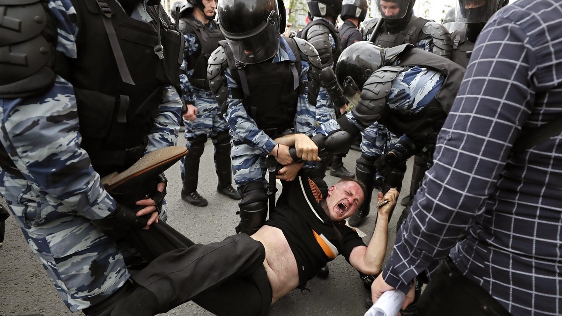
[request] From the image, estimate how long the camouflage uniform seen at (203, 129) really is.
a) 1.38 meters b) 2.59 meters
[reply] a
[request] At what distance from the camera does the black glove seen at (121, 220) appear?
a) 1.35 meters b) 4.20 meters c) 2.39 meters d) 7.40 meters
[reply] a
[request] Would you say the camouflage uniform seen at (203, 129) or the black riot helmet seen at (357, 67) is farther from the camera?
a) the black riot helmet b) the camouflage uniform
[reply] b
[request] The black glove seen at (121, 220) width?
a) 0.43 meters b) 0.05 meters c) 0.10 meters d) 0.21 meters
[reply] c
[request] Estimate, in the real 3D scene, the distance from the black riot helmet seen at (357, 67) to the black glove seen at (121, 220).
a) 0.72 meters b) 1.23 meters
[reply] b
